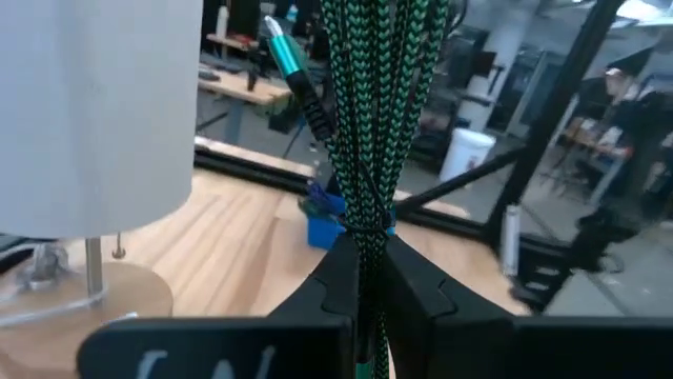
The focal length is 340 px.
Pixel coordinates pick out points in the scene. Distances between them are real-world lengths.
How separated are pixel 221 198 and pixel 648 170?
3.687 m

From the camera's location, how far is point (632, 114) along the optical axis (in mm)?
3035

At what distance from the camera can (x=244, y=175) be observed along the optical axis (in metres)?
0.754

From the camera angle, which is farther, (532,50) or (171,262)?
(532,50)

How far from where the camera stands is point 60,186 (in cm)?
21.0

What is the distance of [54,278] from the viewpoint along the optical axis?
1.109 feet

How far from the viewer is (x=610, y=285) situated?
2.643 metres

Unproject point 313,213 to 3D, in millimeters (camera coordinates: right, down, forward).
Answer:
(-42, 34, 562)

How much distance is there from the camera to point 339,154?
0.089 m

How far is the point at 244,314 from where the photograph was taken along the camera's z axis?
1.386 ft

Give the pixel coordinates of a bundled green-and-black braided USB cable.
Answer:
(367,116)

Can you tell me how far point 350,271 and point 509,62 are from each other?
4.454 metres

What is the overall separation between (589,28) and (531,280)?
0.534 metres

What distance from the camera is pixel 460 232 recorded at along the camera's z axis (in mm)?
781

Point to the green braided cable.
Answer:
[366,247]

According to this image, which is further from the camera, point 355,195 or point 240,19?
point 240,19

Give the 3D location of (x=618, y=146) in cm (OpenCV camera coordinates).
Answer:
(258.9, -42.3, 311.9)

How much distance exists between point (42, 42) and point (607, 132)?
4.095m

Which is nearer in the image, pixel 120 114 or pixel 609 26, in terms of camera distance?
pixel 120 114
